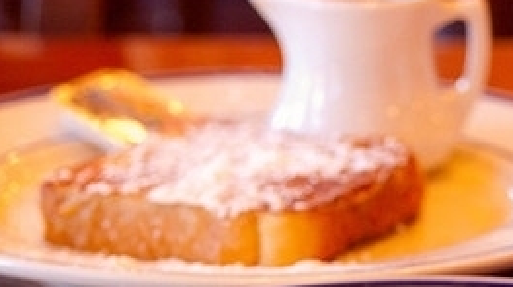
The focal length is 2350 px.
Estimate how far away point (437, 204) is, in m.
0.839
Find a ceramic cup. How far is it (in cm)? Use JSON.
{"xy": [373, 55], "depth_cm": 86.4}
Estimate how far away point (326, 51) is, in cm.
86.4
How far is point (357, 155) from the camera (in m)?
0.819
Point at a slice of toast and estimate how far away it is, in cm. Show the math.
Location: (233, 196)
Edges: (41, 207), (424, 184)
Size in the image = sqrt((424 - 41)**2 + (207 - 184)**2) = 384 px
True size ~ 12.6 cm
Depth = focal length * true size / size in the image = 2350 * 12.6 / 384 = 77.1 cm
